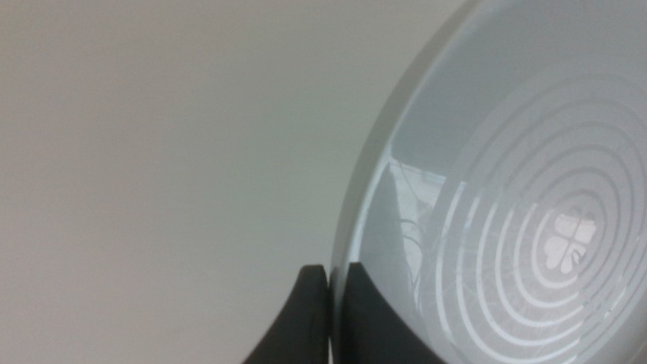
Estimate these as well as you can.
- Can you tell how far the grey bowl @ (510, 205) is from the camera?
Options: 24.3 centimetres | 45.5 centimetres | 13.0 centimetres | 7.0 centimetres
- 13.0 centimetres
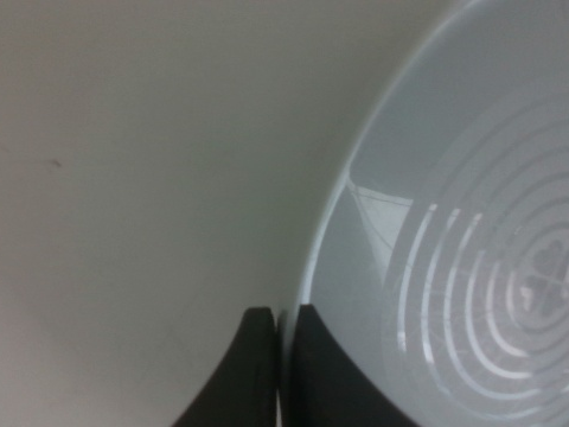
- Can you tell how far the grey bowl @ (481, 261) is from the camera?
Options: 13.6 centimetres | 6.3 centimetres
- 13.6 centimetres
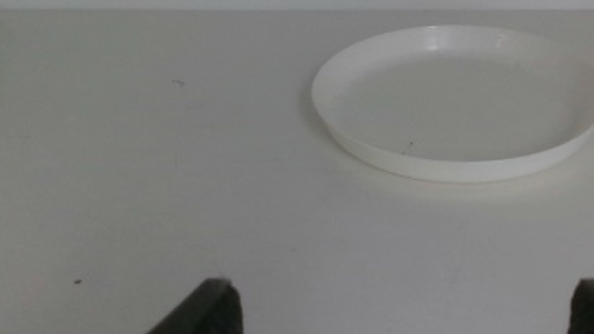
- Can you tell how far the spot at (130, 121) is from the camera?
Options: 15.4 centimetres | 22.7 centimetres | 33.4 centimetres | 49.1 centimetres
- 49.1 centimetres
